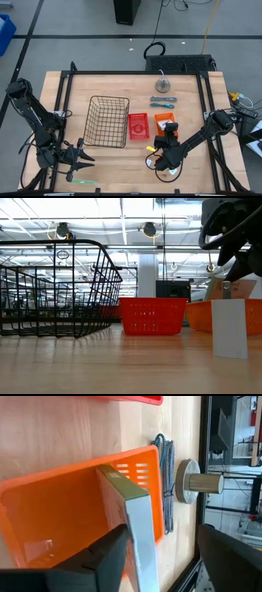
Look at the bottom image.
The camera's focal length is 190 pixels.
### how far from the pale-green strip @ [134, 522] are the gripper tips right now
1.8 centimetres.

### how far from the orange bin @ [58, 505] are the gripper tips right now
11.3 centimetres.

